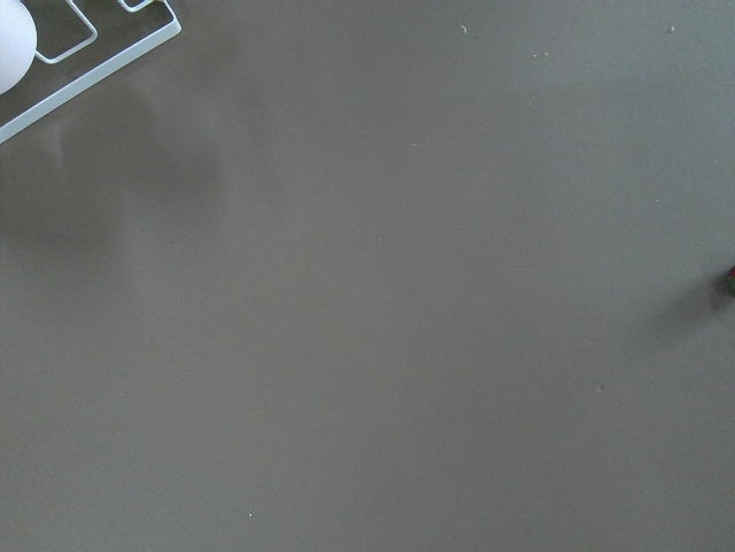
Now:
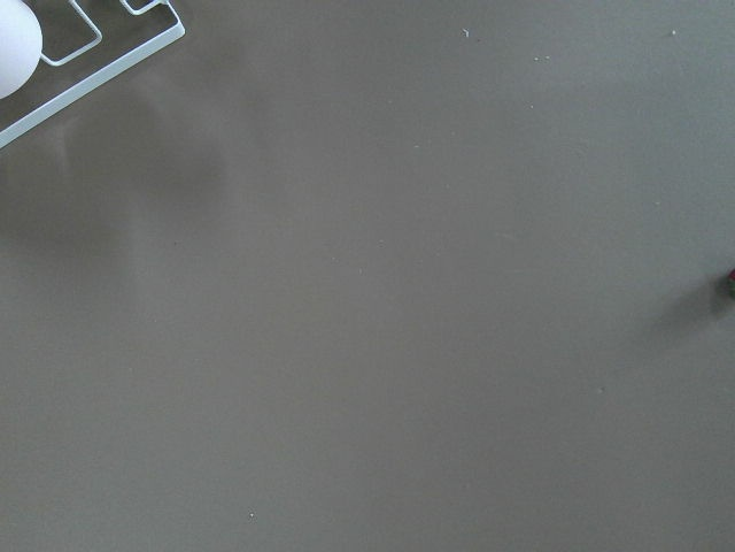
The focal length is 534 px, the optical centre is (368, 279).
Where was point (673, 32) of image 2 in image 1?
[672, 29]
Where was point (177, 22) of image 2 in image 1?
[173, 19]
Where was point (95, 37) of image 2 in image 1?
[91, 34]
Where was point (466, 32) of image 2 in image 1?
[465, 29]
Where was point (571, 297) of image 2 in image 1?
[570, 295]
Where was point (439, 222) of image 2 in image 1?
[437, 220]
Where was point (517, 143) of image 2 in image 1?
[516, 140]
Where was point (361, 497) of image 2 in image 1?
[360, 496]
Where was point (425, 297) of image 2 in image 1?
[424, 296]
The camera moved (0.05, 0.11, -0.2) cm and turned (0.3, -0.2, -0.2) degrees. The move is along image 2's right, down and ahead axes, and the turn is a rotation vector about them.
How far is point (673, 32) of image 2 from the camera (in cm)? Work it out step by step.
Same point in image 1: (672, 29)
Lens distortion: small
Without the rotation = (672, 29) rotated by (-0.3, 0.2, 0.2) degrees = (675, 33)
Shift in x = 675 − 673 = 2 px, too small to triangulate
Estimated depth ≈ 44.3 cm
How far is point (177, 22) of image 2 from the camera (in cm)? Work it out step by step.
Same point in image 1: (173, 19)
Lens distortion: small
Without the rotation = (173, 19) rotated by (-0.3, 0.2, 0.2) degrees = (177, 22)
Shift in x = 177 − 177 = 0 px, too small to triangulate
Estimated depth ≈ 41.3 cm
